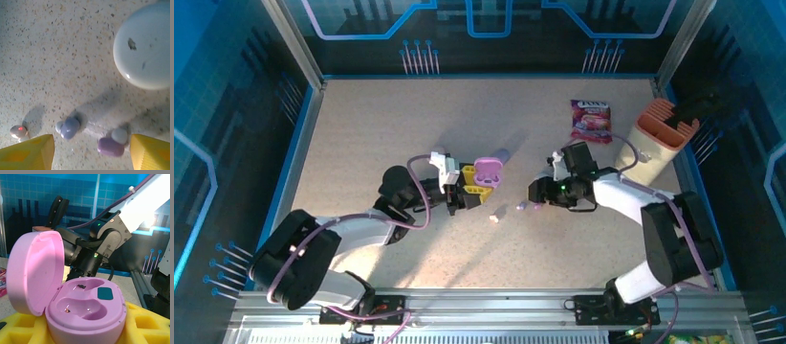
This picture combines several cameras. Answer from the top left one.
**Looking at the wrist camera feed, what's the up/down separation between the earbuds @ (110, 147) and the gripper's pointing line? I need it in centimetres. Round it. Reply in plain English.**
Approximately 2 cm down.

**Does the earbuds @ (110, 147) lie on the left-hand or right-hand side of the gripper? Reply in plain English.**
For the earbuds @ (110, 147), it's right.

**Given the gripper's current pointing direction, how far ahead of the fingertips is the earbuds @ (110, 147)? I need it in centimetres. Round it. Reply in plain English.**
1 cm in the pointing direction.

